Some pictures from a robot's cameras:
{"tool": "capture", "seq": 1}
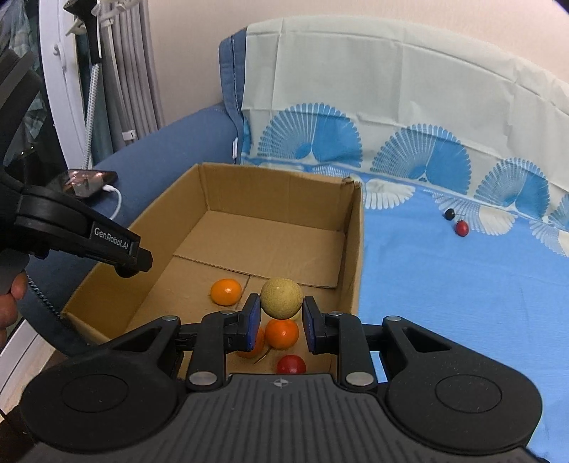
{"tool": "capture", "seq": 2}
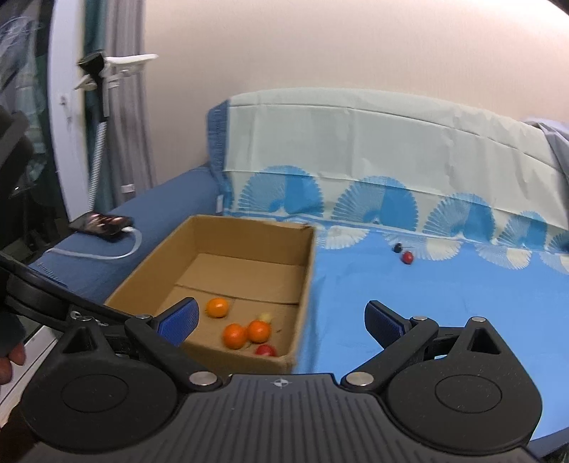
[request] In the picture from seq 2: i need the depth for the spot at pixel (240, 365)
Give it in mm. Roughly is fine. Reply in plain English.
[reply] Along the camera's viewing axis, the spot at pixel (240, 365) is 280 millimeters out.
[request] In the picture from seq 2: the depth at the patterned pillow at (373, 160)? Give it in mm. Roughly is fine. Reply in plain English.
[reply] The estimated depth of the patterned pillow at (373, 160) from the camera is 733 millimeters.
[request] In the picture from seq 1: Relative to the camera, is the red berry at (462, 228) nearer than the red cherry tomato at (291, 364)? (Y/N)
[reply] N.
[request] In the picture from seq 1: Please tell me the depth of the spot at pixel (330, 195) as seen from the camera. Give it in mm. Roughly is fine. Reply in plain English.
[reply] The camera depth at the spot at pixel (330, 195) is 417 millimeters.
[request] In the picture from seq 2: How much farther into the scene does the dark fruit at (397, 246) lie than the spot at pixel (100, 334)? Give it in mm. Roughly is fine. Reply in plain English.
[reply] The range offset of the dark fruit at (397, 246) beyond the spot at pixel (100, 334) is 610 millimeters.
